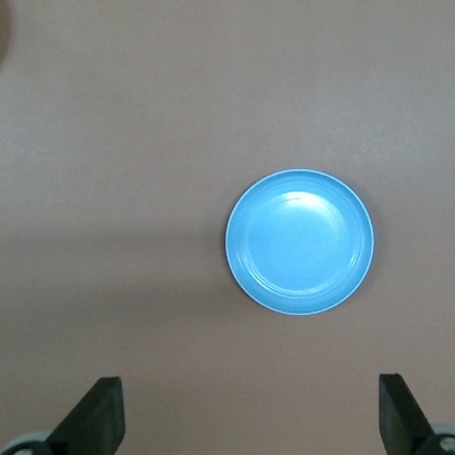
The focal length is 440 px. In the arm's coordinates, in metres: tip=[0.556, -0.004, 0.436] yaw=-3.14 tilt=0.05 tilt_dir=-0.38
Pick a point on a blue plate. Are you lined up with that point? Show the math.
Blue plate: pixel (299, 232)
Going straight down, the gripper lands at: (284, 234)
Error right in the image: about 0.021 m
Error up in the image: about 0.003 m
Image right, in the arm's axes = (cos(yaw), sin(yaw)) = (cos(-3.14), sin(-3.14)) = (-1.000, -0.002)
Image up, in the arm's axes = (-sin(yaw), cos(yaw)) = (0.002, -1.000)
Move = error right * image right + error up * image up = 0.021 * (-1.000, -0.002) + 0.003 * (0.002, -1.000) = (-0.021, -0.003) m
New position = tip + move = (0.556, -0.004) + (-0.021, -0.003) = (0.535, -0.007) m
Distance to move = sqrt((-0.021)^2 + (-0.003)^2) = 0.021 m
Lined up (within 0.02 m)? 0.021 >= 0.02, so no
